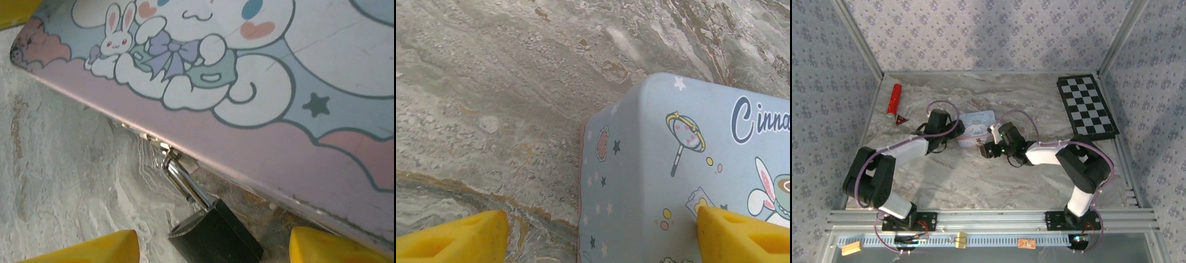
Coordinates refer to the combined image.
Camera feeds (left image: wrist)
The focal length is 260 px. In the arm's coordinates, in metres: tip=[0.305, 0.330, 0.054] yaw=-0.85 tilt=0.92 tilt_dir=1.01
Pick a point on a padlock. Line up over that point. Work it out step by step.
Padlock: at (212, 244)
Spot straight below the gripper: (214, 241)
Error right in the image ~ -0.002 m
Error up in the image ~ -0.001 m
Image right, in the arm's axes = (cos(yaw), sin(yaw)) = (cos(-0.85), sin(-0.85)) = (0.660, -0.751)
Image up, in the arm's axes = (-sin(yaw), cos(yaw)) = (0.751, 0.660)
Move = error right * image right + error up * image up = -0.002 * (0.660, -0.751) + (-0.001) * (0.751, 0.660) = (-0.002, 0.001) m
Goal = tip + move = (0.305, 0.330) + (-0.002, 0.001) = (0.303, 0.331) m
Length of the move = sqrt((-0.002)**2 + 0.001**2) = 0.002 m
Already lined up (within 0.02 m)? 0.002 < 0.02, so yes
